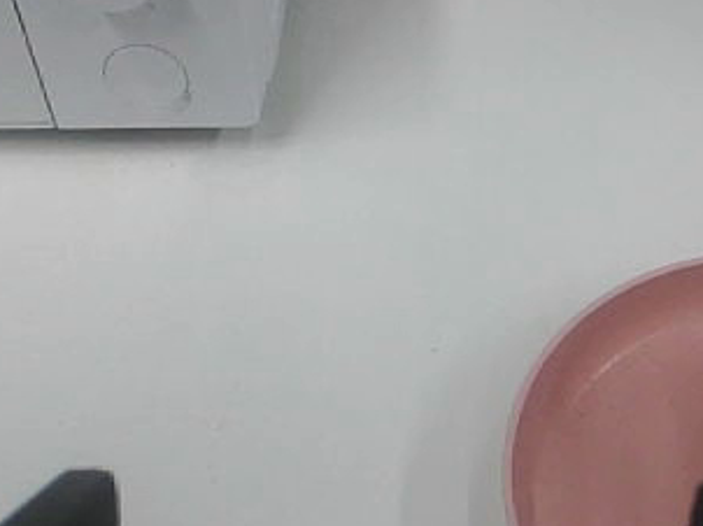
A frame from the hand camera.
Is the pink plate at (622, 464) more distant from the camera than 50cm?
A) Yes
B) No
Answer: B) No
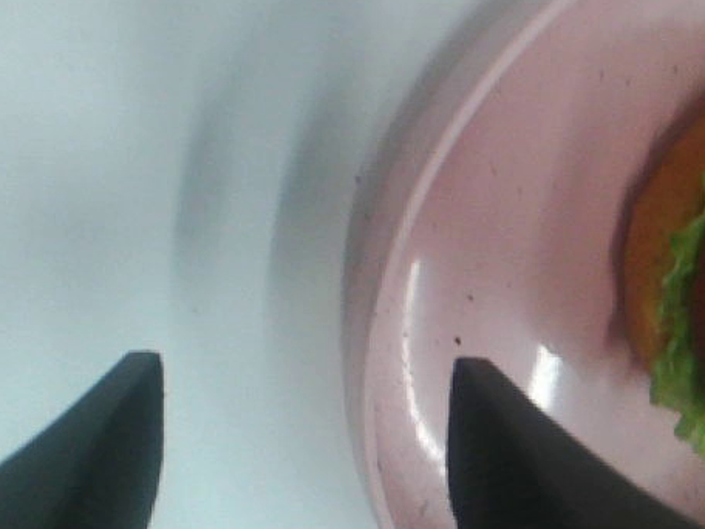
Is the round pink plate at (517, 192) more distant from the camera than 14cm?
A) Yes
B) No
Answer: A) Yes
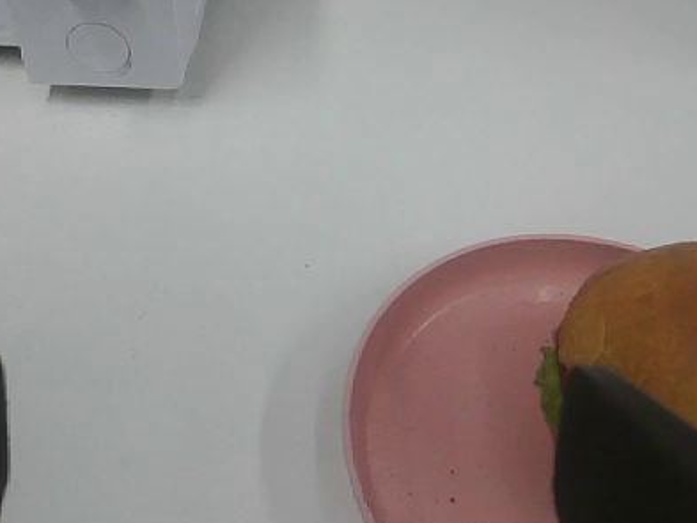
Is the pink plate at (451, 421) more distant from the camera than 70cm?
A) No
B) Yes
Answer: A) No
